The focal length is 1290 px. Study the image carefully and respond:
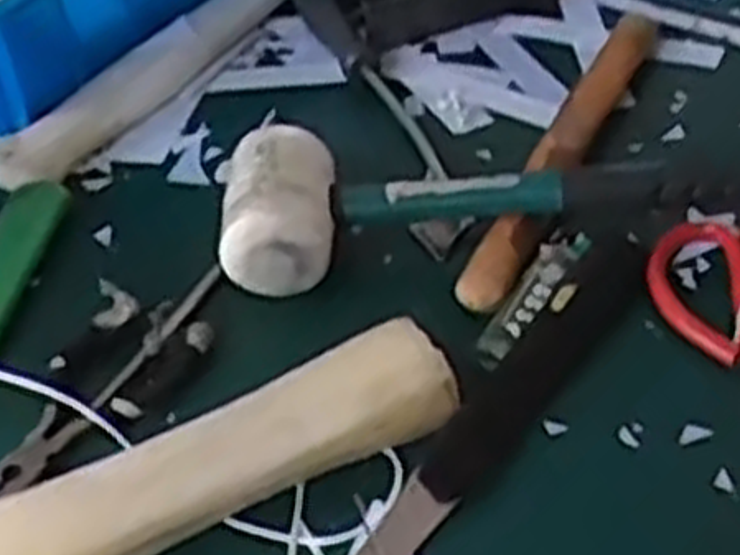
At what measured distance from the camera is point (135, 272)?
595 millimetres

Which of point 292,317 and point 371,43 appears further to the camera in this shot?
point 371,43

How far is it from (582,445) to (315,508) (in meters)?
0.10

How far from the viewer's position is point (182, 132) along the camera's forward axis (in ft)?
2.23

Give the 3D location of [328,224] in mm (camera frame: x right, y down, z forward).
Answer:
(-17, -22, 557)

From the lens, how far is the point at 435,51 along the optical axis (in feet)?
2.33

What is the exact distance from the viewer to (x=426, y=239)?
58.3 centimetres

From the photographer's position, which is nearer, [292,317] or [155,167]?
[292,317]

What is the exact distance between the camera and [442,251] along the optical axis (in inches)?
22.59

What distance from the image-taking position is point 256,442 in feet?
1.51

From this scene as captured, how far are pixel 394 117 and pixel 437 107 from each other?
25 mm

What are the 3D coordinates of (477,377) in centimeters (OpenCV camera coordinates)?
(4.2, 3.9, 50.4)

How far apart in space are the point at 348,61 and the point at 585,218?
0.19 meters

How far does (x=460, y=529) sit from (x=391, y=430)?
0.04 m

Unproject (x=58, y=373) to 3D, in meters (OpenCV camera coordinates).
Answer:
(-0.125, 0.039, 0.533)

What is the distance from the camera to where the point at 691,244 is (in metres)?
0.58

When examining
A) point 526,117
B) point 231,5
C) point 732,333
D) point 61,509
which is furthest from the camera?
point 231,5

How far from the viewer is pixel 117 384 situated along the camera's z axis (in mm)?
527

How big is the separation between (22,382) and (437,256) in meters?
0.18

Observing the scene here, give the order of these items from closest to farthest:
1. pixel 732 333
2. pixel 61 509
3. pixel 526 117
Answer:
pixel 61 509
pixel 732 333
pixel 526 117

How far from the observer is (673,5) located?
713mm

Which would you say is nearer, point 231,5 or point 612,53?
point 612,53

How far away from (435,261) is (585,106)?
11.6 centimetres
